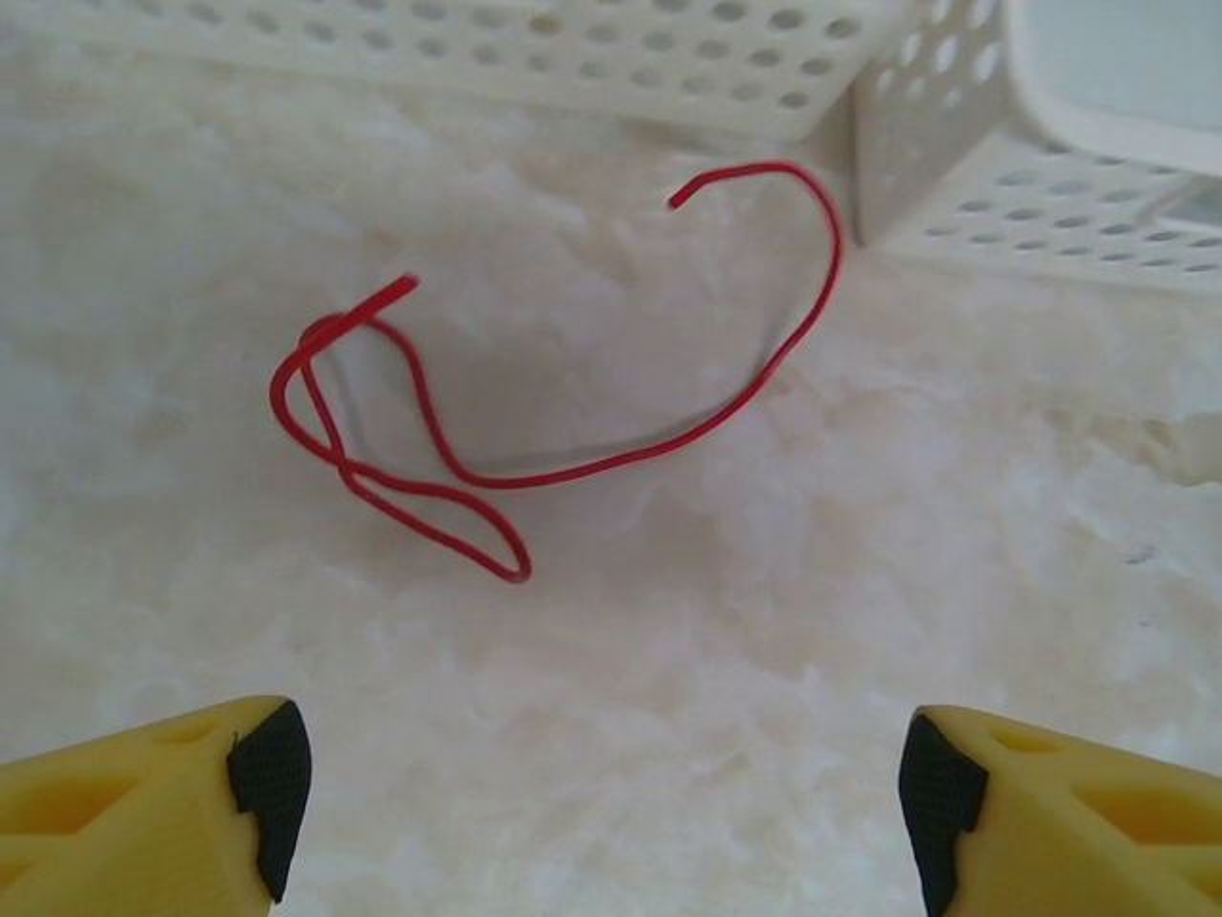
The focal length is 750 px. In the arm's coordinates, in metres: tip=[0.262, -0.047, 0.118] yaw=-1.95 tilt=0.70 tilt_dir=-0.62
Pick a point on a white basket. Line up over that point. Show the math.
White basket: pixel (1041, 134)
Where the gripper would land: (524, 682)
Offset right in the picture ≈ 0.098 m
Offset up in the picture ≈ 0.116 m
Picture right, in the arm's axes = (cos(yaw), sin(yaw)) = (cos(-1.95), sin(-1.95)) = (-0.370, -0.929)
Picture up, in the arm's axes = (-sin(yaw), cos(yaw)) = (0.929, -0.370)
Move = offset right × picture right + offset up × picture up = 0.098 × (-0.370, -0.929) + 0.116 × (0.929, -0.370) = (0.072, -0.134) m
Target = tip + move = (0.262, -0.047) + (0.072, -0.134) = (0.334, -0.181) m
Length of the move = √(0.072² + (-0.134)²) = 0.152 m
Lined up to begin with (within 0.02 m)? 0.152 ≥ 0.02, so no
